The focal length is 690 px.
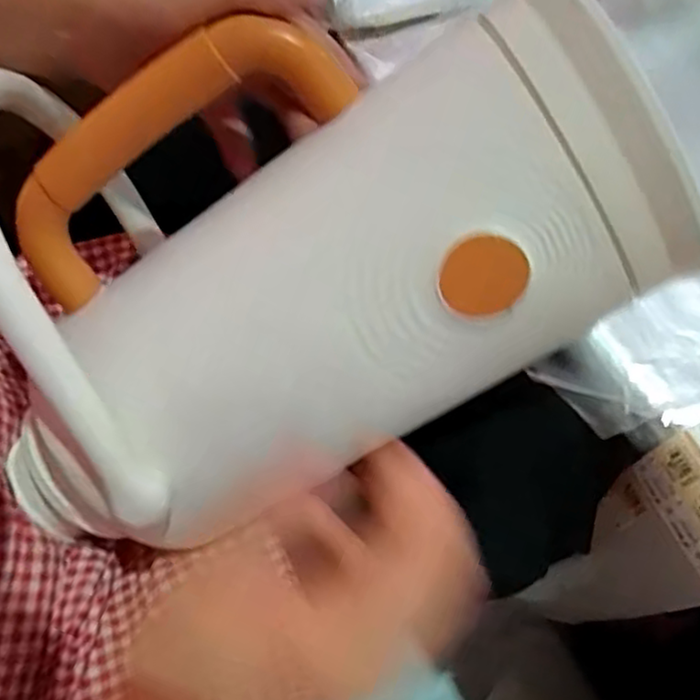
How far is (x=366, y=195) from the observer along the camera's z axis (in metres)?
0.316

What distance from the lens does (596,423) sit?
1.480 feet

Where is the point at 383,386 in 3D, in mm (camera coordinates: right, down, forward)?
(16, 17, 322)

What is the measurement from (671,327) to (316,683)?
364 millimetres

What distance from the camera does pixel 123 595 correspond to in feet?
1.361

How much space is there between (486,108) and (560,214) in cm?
5.4

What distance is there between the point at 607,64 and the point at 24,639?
15.77 inches

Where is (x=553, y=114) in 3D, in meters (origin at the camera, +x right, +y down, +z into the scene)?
(0.082, -0.094, 0.281)

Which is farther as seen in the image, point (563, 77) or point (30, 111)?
point (30, 111)

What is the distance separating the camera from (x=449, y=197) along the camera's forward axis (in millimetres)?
288

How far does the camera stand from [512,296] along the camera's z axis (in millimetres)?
300

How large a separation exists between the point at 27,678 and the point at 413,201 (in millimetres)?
326

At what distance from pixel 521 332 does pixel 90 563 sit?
0.289m

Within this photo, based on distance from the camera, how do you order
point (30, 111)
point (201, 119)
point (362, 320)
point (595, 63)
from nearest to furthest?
1. point (595, 63)
2. point (362, 320)
3. point (30, 111)
4. point (201, 119)

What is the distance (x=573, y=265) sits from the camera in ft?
0.947

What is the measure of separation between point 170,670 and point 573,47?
273 mm

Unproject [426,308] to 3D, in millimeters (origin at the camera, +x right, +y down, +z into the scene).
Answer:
(34, -18, 303)

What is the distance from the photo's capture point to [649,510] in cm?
47.0

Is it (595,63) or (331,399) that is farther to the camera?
(331,399)

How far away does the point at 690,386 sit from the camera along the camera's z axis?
45.0 cm

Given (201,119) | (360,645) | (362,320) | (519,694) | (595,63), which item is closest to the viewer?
(360,645)

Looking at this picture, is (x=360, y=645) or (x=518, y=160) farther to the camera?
(x=518, y=160)

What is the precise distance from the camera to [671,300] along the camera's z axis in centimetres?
47.7
